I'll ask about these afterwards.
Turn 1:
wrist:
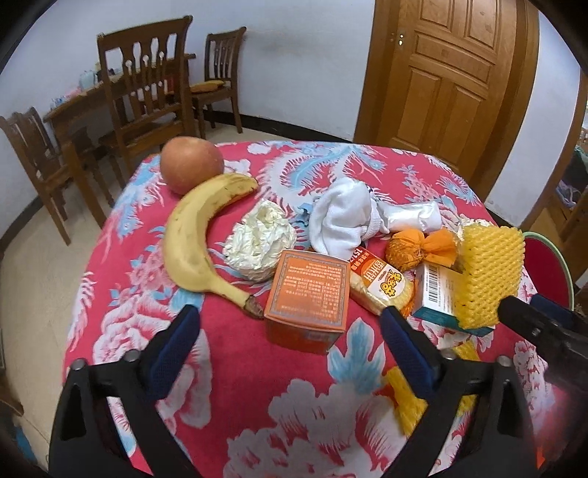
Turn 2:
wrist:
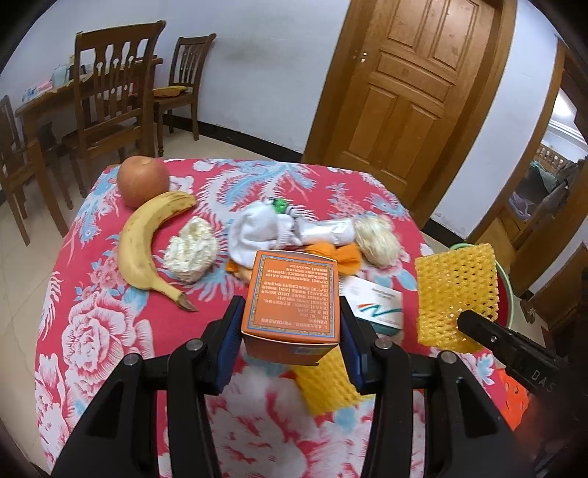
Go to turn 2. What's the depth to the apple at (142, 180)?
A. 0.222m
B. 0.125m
A.
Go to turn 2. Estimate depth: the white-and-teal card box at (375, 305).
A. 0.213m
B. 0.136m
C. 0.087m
A.
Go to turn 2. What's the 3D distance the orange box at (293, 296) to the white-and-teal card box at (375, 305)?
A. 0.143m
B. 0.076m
A.
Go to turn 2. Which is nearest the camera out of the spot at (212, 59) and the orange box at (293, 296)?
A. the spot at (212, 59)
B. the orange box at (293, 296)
B.
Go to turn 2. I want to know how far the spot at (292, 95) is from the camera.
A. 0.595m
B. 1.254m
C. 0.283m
B.
